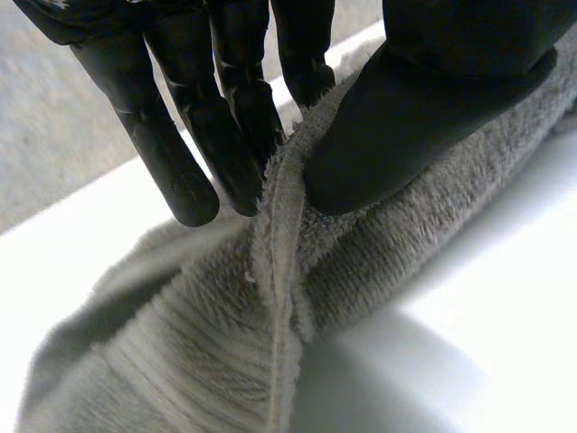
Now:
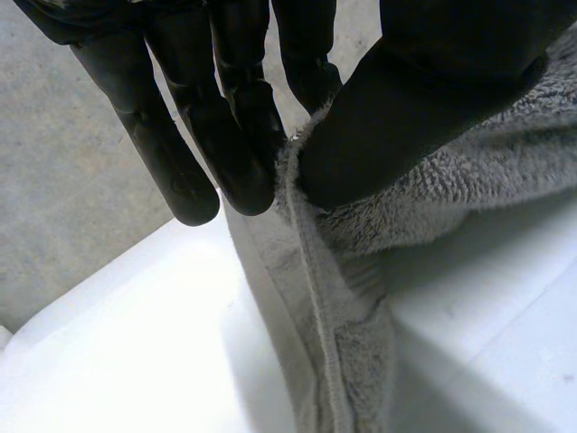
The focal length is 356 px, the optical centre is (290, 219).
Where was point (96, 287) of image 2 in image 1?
out of view
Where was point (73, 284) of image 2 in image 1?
out of view
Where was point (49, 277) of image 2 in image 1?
out of view
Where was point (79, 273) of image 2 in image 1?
out of view
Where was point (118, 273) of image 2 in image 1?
out of view
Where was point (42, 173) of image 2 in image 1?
out of view
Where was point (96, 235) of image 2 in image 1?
out of view
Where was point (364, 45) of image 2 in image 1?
hidden
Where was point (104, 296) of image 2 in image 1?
out of view
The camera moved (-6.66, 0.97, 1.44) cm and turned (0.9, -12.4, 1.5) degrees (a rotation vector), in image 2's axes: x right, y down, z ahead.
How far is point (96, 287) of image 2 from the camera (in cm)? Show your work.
Match in image 1: out of view, so can't triangulate
Depth by eye ~ 51.8 cm
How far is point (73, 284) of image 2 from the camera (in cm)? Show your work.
Match in image 1: out of view, so can't triangulate
Depth by eye ~ 58.3 cm
